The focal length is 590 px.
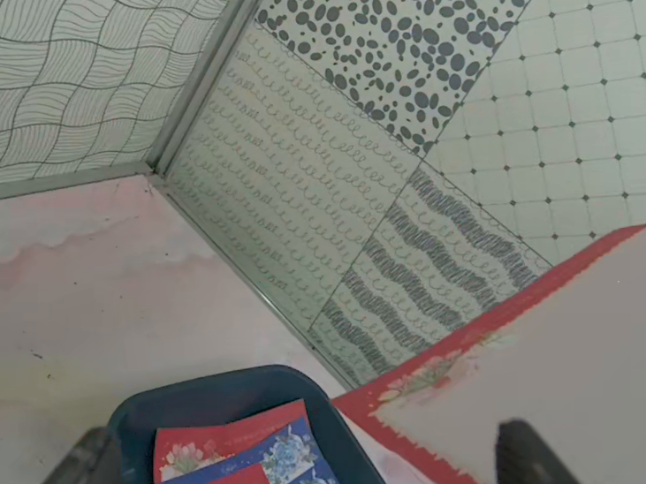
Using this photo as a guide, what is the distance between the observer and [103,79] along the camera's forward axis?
2.360 ft

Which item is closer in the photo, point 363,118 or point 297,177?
point 363,118

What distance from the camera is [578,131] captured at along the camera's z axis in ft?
2.255

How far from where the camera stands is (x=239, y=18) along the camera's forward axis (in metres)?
0.830

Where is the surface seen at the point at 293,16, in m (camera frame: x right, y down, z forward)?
(-0.043, -0.305, 0.813)

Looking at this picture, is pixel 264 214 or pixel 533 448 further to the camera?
pixel 264 214

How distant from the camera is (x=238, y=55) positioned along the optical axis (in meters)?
0.865

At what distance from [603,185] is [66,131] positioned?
0.648m

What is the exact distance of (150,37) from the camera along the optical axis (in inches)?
28.84

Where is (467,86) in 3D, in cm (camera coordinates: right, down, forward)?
(17.9, -18.6, 73.0)

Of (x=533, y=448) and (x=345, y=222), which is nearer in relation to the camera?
(x=533, y=448)

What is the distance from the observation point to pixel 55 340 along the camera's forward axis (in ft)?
1.903

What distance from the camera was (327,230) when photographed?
0.858 meters

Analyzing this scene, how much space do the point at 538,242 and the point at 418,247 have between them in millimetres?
150

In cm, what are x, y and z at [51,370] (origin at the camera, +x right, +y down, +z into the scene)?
(-24.4, 10.2, 55.5)

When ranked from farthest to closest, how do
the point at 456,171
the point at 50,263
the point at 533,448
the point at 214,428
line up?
the point at 456,171 → the point at 50,263 → the point at 214,428 → the point at 533,448

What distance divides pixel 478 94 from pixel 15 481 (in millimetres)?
594

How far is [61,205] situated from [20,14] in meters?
0.232

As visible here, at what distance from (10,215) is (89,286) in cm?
11.8

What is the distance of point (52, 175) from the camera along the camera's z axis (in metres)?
0.766

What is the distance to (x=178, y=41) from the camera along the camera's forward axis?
2.582ft

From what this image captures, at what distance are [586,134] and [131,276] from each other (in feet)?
1.795

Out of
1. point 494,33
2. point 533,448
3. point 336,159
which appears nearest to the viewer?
point 533,448
